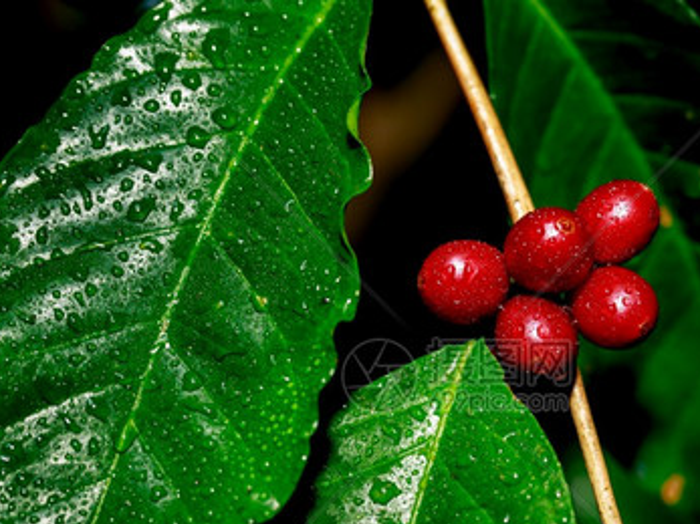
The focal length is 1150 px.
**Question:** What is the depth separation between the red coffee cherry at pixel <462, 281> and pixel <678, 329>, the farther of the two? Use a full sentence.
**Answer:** Pixel <678, 329> is farther from the camera than the red coffee cherry at pixel <462, 281> by 6.9 cm.

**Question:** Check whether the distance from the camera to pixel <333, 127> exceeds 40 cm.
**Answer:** Nope.

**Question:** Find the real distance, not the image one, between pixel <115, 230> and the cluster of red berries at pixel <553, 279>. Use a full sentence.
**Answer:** distance from pixel <115, 230> to the cluster of red berries at pixel <553, 279> is roughly 7.2 cm

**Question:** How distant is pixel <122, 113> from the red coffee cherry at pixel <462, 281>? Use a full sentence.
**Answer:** From the red coffee cherry at pixel <462, 281> to pixel <122, 113> it is 6.0 cm.

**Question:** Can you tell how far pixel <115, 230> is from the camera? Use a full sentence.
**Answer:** In this image, the depth of pixel <115, 230> is roughly 17.0 cm.

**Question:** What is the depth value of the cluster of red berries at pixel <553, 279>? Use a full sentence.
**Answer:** The camera sees the cluster of red berries at pixel <553, 279> at a depth of 19.6 cm.

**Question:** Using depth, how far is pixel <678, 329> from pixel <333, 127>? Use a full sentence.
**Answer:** Measured in 3D, the distance from pixel <678, 329> to pixel <333, 127> is 11.3 cm.

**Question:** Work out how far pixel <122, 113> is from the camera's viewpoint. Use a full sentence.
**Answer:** The depth of pixel <122, 113> is 17.7 cm.

